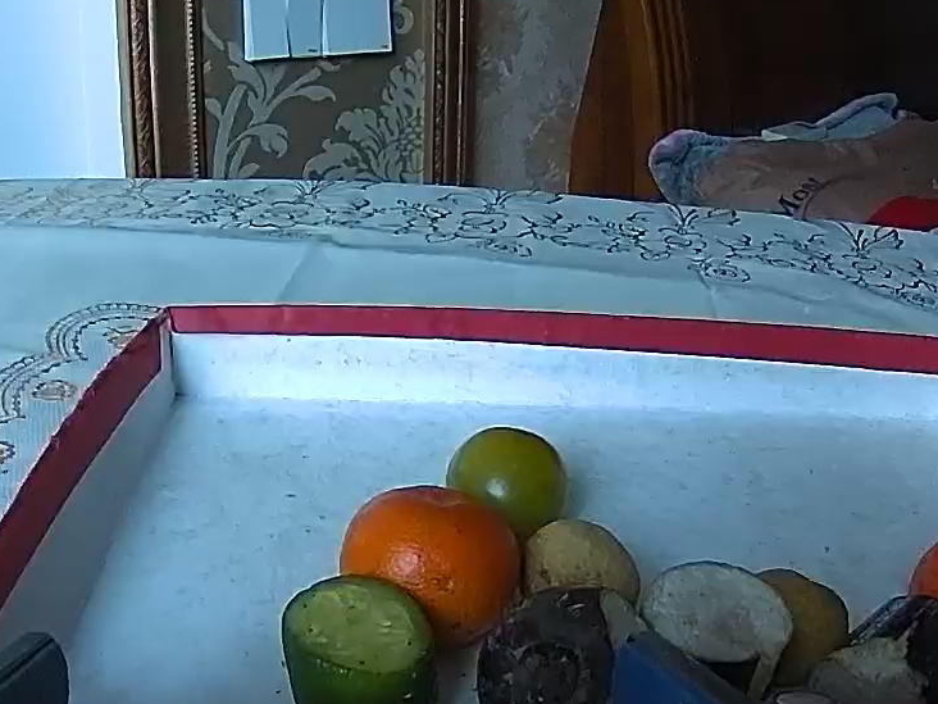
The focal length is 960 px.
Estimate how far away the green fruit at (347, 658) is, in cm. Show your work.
Actual size ≈ 3.1 cm
Edges: (285, 658), (433, 658)
Size in pixels = 433 - 285 = 148 px
Depth = focal length · actual size / size in pixels = 960 · 3.1 / 148 = 20.1 cm
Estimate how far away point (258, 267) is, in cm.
47.7
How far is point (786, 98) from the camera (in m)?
1.294
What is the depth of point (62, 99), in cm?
87.4
